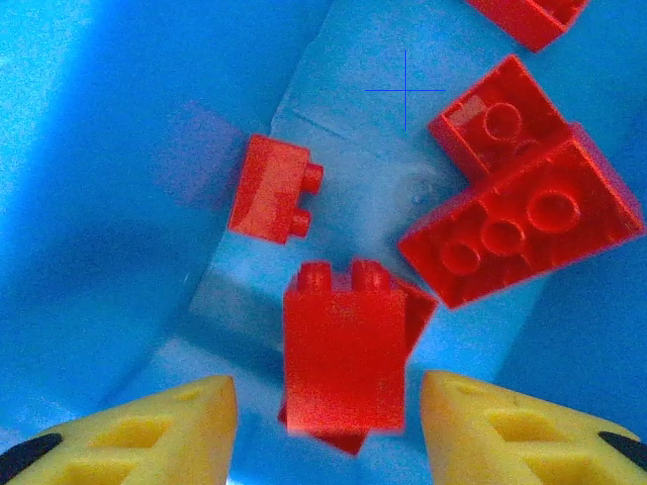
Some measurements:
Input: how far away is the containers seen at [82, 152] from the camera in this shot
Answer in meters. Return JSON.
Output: {"estimate_m": 0.055}
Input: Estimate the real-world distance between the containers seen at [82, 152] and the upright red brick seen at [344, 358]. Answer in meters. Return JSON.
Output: {"estimate_m": 0.075}
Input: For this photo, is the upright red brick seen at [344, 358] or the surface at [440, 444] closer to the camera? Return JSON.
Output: {"estimate": "surface at [440, 444]"}
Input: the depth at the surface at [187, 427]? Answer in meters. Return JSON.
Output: {"estimate_m": 0.066}
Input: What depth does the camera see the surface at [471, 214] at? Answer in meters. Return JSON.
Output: {"estimate_m": 0.124}
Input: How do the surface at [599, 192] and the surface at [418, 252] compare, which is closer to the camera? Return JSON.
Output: {"estimate": "surface at [599, 192]"}
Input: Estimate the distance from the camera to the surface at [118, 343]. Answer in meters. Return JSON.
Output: {"estimate_m": 0.103}
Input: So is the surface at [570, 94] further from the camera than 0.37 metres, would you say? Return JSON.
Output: {"estimate": false}
